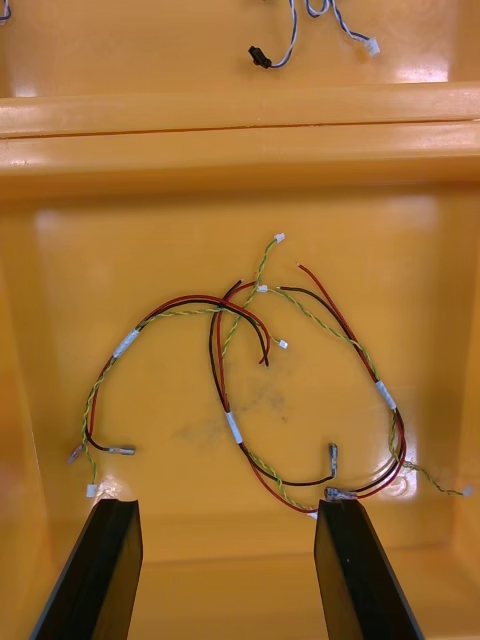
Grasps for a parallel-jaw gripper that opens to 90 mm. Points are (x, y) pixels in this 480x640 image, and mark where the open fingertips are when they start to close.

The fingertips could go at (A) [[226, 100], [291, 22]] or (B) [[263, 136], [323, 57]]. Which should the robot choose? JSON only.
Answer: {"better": "A", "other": "misses"}

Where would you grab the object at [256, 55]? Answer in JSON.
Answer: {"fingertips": [[243, 84], [275, 41]]}

